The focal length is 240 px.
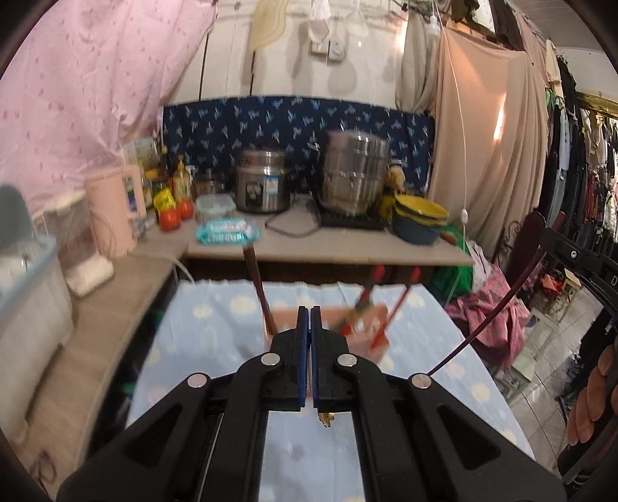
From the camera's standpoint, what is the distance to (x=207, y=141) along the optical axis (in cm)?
104.7

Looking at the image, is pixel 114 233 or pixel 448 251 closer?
pixel 114 233

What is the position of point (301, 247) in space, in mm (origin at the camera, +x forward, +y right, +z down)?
(746, -27, -9)

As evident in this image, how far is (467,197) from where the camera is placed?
3.716 feet

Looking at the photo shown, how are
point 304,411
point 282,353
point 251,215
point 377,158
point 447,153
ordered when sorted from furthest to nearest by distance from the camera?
point 447,153 → point 251,215 → point 377,158 → point 304,411 → point 282,353

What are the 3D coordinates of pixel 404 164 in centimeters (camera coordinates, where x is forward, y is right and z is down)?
(111.0, 49.4, -44.6)

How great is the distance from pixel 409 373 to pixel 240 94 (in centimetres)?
136.0

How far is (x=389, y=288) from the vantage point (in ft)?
2.109

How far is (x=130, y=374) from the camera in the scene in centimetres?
30.4

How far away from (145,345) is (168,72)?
117.0cm

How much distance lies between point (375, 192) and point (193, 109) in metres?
0.976

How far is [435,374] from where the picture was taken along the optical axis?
0.380m

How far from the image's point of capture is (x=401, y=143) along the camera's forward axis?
109.4cm

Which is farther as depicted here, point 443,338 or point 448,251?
point 448,251

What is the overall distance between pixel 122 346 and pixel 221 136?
3.473 ft

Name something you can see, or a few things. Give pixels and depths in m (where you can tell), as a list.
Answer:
- blue spotted cloth (216, 328): 0.432 m
- thin gold-ended utensil (325, 419)
- pink basket (363, 328): 0.369 m

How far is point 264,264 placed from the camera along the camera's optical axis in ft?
2.597

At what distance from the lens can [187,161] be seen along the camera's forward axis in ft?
3.597
